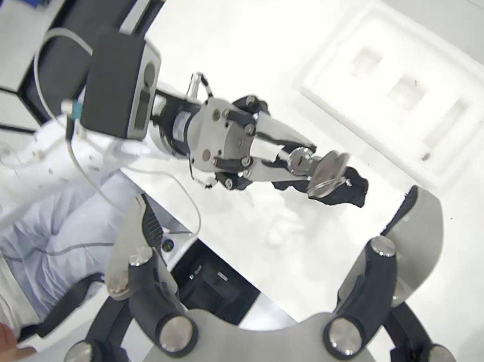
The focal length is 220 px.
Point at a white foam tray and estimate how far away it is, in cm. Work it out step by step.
Pixel: (408, 97)
Opposite edges: (335, 36), (481, 147)
Apparent size = √((481 - 335)² + (147 - 36)²) = 183 px
Physical size ≈ 32.1 cm
Distance = focal length · physical size / apparent size = 220 · 32.1 / 183 = 38.6 cm
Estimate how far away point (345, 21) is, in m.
0.432
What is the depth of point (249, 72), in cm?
47.6
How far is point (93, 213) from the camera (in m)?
0.648
